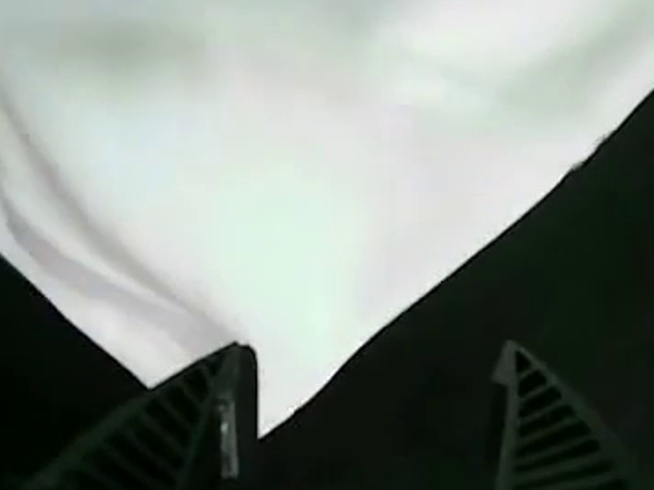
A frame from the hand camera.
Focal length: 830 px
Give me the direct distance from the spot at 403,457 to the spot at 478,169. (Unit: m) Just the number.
0.079
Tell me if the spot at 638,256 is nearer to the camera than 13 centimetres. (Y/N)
N
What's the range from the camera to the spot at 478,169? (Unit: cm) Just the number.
19.7
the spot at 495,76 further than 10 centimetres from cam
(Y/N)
Y
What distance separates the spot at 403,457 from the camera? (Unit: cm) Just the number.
22.2
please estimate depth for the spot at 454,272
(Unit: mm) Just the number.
208
